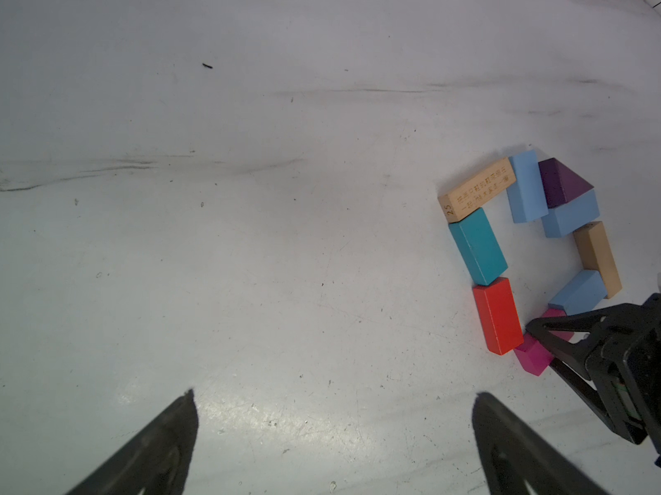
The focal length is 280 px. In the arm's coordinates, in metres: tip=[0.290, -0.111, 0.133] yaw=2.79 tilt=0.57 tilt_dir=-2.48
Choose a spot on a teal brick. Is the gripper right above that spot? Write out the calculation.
Teal brick: at (472, 232)
Going straight down, the gripper lands at: (271, 320)
Gap right in the image ~ 0.169 m
Gap up in the image ~ 0.062 m
Image right, in the arm's axes = (cos(yaw), sin(yaw)) = (cos(2.79), sin(2.79)) = (-0.939, 0.344)
Image up, in the arm's axes = (-sin(yaw), cos(yaw)) = (-0.344, -0.939)
Move = gap right * image right + gap up * image up = 0.169 * (-0.939, 0.344) + 0.062 * (-0.344, -0.939) = (-0.180, 0.000) m
New position = tip + move = (0.290, -0.111) + (-0.180, 0.000) = (0.110, -0.111) m
Distance to move = sqrt((-0.180)**2 + 0.000**2) = 0.180 m
Lined up (within 0.02 m)? 0.180 >= 0.02, so no
